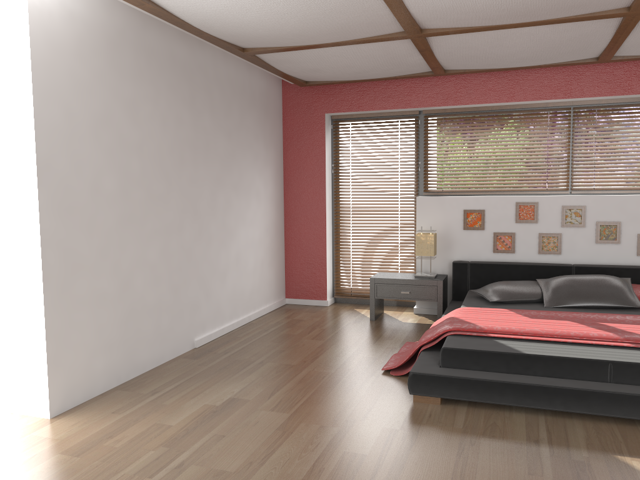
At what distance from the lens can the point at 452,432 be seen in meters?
2.89

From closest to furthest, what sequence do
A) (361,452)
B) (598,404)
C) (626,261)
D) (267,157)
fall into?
(361,452), (598,404), (626,261), (267,157)

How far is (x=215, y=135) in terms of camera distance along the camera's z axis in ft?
15.7

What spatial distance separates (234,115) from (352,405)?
2960 millimetres

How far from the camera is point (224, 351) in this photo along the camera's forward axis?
14.5 feet

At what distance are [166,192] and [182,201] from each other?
21 centimetres

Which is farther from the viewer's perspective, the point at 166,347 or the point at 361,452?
the point at 166,347

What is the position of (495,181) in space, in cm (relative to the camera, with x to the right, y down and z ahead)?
(180, -60, 568)

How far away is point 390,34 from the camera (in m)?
3.99

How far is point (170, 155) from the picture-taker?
13.6ft

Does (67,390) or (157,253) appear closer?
(67,390)

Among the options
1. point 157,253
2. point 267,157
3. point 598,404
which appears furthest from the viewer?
point 267,157

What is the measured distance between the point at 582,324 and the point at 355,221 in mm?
2967

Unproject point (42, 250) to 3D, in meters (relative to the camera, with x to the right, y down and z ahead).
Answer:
(-1.52, 0.06, 3.04)

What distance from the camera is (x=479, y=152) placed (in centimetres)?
564

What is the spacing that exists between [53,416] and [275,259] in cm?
316

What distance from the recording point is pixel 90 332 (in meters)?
3.40

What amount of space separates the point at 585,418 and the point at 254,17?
9.89ft

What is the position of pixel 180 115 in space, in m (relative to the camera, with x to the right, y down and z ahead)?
(-1.08, -0.96, 4.27)

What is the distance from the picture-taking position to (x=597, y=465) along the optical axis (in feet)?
8.27

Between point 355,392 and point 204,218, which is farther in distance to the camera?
point 204,218

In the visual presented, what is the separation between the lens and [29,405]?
3.16 meters

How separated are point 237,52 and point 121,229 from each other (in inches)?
67.5
